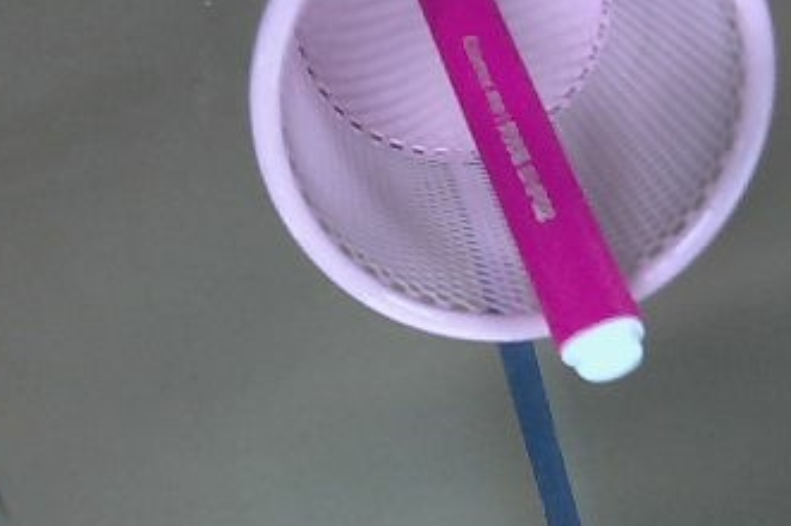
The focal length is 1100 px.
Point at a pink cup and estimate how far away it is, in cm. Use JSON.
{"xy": [718, 149], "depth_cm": 20.3}
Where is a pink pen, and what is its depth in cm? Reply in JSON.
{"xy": [514, 163], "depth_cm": 20.6}
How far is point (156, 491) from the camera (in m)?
0.320
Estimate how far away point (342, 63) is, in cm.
27.1
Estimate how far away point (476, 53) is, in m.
0.220
